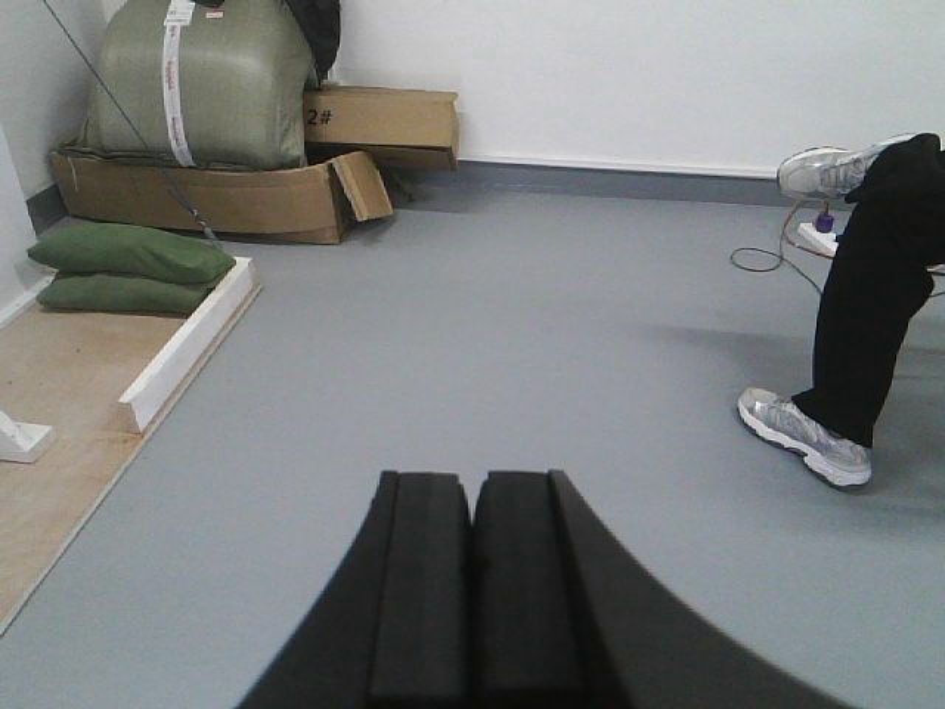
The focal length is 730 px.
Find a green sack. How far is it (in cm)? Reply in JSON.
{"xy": [129, 250], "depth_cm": 184.6}
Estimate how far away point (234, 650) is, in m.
1.111
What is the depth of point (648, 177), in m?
2.677
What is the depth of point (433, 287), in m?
2.115
